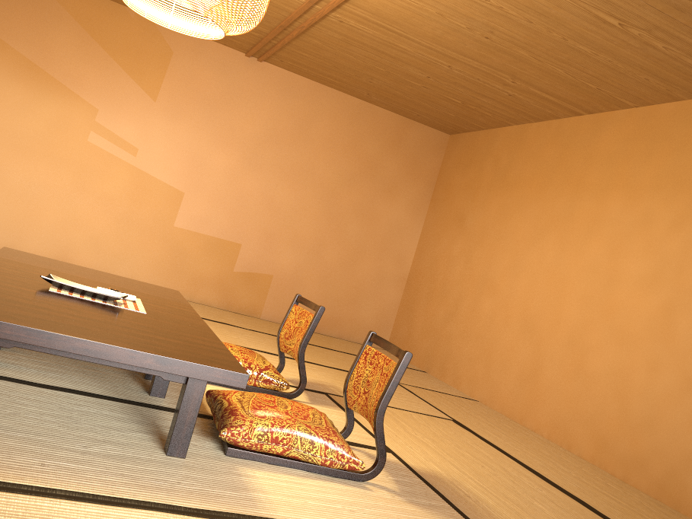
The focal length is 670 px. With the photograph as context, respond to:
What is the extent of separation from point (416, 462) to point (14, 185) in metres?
4.69

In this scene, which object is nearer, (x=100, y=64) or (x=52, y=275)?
(x=52, y=275)

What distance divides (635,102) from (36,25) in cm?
503

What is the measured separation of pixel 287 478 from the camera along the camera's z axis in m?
2.43

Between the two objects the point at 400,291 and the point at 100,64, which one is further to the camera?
the point at 400,291

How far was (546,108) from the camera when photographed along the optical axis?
5624mm

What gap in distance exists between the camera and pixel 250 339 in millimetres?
5446

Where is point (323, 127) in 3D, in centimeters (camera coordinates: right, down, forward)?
(-24, -137, 703)

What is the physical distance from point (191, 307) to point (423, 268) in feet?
13.5

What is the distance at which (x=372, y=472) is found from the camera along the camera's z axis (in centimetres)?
264

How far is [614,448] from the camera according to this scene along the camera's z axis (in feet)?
14.1

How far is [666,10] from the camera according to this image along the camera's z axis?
348 centimetres

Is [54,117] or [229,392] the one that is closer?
[229,392]

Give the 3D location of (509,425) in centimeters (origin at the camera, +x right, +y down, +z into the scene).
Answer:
(121, 123, 496)

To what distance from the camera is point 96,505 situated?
1773 mm

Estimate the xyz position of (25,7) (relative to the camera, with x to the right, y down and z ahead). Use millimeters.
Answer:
(-2820, -2219, 5965)

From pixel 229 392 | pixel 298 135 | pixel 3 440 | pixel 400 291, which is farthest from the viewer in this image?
pixel 400 291

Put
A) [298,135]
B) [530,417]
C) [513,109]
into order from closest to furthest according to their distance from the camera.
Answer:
[530,417] < [513,109] < [298,135]

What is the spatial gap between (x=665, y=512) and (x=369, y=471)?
2017mm

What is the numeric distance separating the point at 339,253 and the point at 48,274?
14.0 ft

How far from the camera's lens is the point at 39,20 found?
6.01 meters

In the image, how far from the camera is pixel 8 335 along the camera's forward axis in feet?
6.52

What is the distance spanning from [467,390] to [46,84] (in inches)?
183
